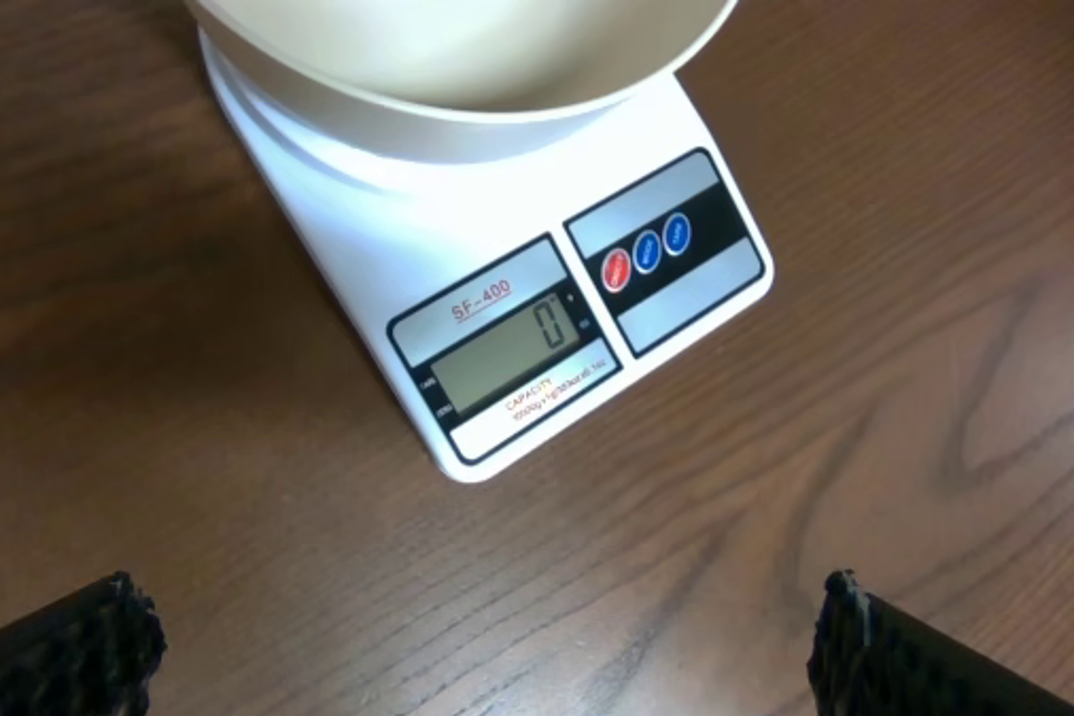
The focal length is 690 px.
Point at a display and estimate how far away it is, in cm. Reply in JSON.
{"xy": [535, 336], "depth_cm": 23.7}
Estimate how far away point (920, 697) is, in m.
0.074
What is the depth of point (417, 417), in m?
0.224
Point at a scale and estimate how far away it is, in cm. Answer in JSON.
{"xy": [535, 268], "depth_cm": 23.7}
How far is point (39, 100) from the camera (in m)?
0.228
